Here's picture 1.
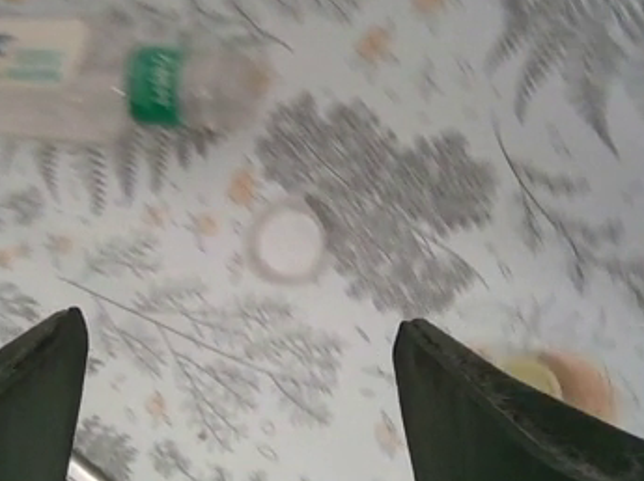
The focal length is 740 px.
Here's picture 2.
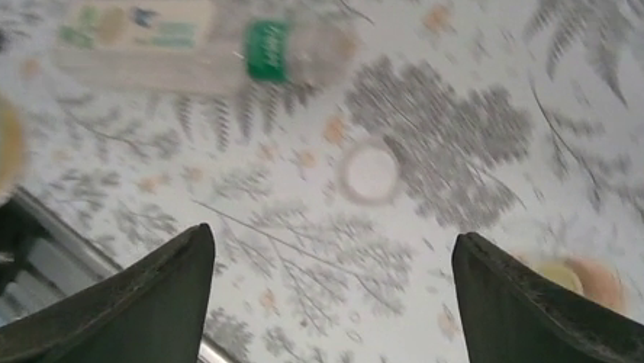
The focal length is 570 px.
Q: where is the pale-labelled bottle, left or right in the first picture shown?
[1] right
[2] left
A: 2
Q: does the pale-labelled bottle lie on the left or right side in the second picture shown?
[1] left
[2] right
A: 1
